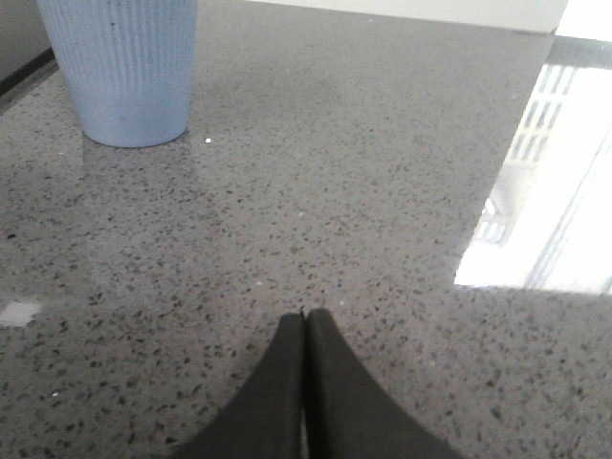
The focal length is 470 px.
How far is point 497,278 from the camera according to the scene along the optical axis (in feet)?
0.644

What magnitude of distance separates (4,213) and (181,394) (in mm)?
117

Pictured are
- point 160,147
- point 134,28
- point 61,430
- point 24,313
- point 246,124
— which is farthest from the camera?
point 246,124

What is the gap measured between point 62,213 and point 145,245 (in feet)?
0.136

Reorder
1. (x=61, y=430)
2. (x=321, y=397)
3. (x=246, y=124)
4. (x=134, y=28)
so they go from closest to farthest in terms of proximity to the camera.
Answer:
(x=321, y=397), (x=61, y=430), (x=134, y=28), (x=246, y=124)

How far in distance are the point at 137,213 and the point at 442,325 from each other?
13.4 centimetres

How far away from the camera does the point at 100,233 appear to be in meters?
0.191

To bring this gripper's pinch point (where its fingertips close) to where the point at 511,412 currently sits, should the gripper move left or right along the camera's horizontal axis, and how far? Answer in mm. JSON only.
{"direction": "right", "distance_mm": 62}

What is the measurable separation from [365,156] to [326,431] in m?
0.213

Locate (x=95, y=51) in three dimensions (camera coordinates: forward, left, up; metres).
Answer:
(0.210, 0.095, 0.075)

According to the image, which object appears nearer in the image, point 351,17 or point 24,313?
point 24,313

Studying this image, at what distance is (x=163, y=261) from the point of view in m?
0.182

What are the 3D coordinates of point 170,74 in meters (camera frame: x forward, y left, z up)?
(0.231, 0.068, 0.071)

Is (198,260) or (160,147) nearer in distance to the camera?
(198,260)

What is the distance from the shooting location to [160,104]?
0.779ft

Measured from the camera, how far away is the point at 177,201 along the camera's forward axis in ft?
0.701

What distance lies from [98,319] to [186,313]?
28mm

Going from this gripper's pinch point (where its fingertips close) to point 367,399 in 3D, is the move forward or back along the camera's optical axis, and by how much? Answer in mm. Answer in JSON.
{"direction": "back", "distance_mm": 41}

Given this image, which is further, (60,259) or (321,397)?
(60,259)

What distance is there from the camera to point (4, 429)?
0.124m

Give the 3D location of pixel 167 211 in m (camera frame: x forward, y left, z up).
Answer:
(0.206, 0.062, 0.003)

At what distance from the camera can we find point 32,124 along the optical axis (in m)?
0.254

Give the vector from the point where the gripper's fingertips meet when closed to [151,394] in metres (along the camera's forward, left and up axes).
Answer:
(0.020, 0.047, -0.019)

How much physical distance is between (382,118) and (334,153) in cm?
6.6

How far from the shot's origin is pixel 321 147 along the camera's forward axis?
27.1cm

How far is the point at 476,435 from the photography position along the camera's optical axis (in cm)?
13.9

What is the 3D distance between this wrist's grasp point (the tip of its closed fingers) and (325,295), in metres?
0.060
